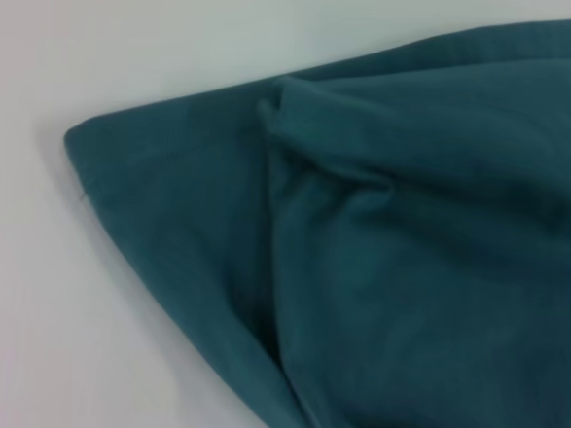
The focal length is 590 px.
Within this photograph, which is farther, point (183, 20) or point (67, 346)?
point (183, 20)

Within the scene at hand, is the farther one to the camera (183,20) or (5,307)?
(183,20)

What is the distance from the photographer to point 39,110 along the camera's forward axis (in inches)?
8.85

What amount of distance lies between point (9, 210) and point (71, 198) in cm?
2.1

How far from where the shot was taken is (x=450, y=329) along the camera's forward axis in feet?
0.754

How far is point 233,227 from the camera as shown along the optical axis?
0.751ft

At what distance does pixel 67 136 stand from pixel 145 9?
7.2cm

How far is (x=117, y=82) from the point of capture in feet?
0.784

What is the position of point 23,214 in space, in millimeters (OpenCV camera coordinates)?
(-91, 0, 207)

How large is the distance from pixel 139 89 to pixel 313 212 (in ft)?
0.284

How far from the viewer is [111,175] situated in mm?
221

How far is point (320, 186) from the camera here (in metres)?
0.237

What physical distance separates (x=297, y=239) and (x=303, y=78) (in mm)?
80

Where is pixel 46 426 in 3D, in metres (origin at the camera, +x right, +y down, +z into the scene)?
(-0.074, 0.065, 0.183)

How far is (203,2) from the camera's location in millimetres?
268

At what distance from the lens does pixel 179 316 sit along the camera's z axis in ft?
0.681

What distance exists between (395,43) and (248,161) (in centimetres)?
10.4

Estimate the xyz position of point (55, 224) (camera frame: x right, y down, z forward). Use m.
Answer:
(-0.081, 0.004, 0.209)

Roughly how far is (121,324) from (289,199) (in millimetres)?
78

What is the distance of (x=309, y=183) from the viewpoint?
0.776ft
